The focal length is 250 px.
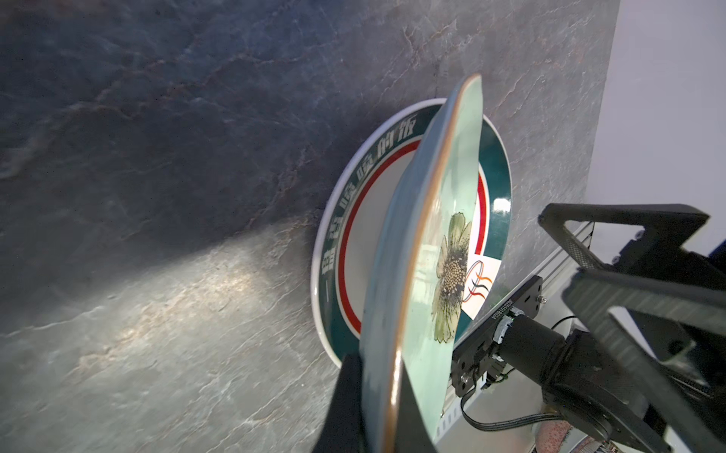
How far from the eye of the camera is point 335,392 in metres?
0.07

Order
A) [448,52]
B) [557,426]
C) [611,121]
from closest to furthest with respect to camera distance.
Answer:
[448,52], [611,121], [557,426]

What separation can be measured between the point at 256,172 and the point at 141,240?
55 mm

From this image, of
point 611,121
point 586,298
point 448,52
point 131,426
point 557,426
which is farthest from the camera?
point 557,426

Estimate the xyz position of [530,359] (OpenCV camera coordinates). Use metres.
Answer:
(0.188, 0.149, 0.295)

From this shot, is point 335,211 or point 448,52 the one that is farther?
point 448,52

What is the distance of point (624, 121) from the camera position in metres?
0.38

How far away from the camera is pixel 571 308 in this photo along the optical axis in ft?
0.35

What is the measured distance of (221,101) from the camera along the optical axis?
11.5cm

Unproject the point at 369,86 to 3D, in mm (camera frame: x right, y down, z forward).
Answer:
(2, -77, 154)

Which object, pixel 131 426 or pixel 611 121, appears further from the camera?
pixel 611 121

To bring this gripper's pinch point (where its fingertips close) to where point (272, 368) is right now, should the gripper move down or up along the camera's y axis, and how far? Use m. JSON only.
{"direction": "down", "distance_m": 0.036}

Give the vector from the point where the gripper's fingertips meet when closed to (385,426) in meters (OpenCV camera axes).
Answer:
(0.005, -0.006, -0.033)

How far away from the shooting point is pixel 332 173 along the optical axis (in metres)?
0.15

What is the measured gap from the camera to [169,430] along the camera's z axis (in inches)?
5.38

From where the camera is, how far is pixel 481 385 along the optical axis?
367mm

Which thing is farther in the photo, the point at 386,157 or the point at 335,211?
the point at 386,157

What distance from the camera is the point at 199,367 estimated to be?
13.7cm

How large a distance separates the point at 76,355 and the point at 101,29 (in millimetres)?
121

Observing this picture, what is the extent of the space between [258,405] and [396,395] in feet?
0.47

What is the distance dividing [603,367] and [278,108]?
346 millimetres

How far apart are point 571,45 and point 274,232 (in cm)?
36.1

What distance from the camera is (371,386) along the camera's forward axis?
0.07 m

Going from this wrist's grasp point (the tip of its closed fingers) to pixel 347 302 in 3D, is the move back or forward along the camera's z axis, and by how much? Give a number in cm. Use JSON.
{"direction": "forward", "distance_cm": 7.7}

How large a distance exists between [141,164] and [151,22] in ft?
0.17

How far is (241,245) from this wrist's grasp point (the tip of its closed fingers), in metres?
0.09

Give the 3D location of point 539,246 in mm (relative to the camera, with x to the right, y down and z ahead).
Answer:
(245, 32, 364)
